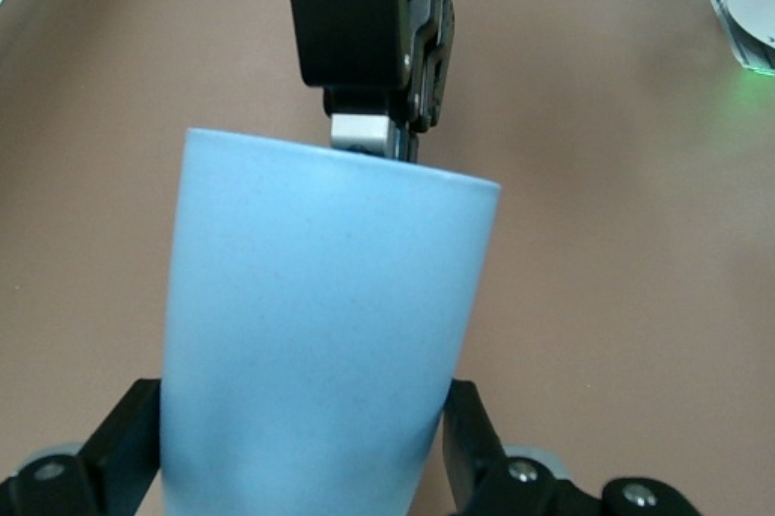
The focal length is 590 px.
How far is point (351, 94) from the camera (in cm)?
17.0
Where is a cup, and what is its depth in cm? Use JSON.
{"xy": [325, 271], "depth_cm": 13.0}
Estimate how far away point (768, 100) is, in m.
0.741
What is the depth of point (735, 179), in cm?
64.9
